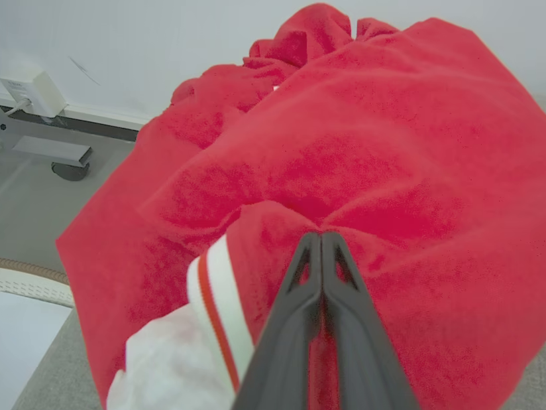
Question: Work out how far the spot at 124,30 is from the camera's viewpoint. No need to be exact. Tell me briefly.
Answer: I'd say 61 cm.

Question: how far apart the spot at 124,30 and the spot at 141,66
No need to be exact. Tell me briefly.
Answer: About 7 cm apart.

Question: Which object lies further away from the lens, the spot at 141,66 or the spot at 377,140? Tell me briefly.
Answer: The spot at 141,66 is the more distant one.

Question: Is the distance from the camera to the spot at 32,113 smaller than the distance from the camera to the spot at 301,35?
Answer: No.

Question: Give me the depth of the spot at 26,79. No need to be exact. Tell me briefly.
Answer: 77 cm, roughly.

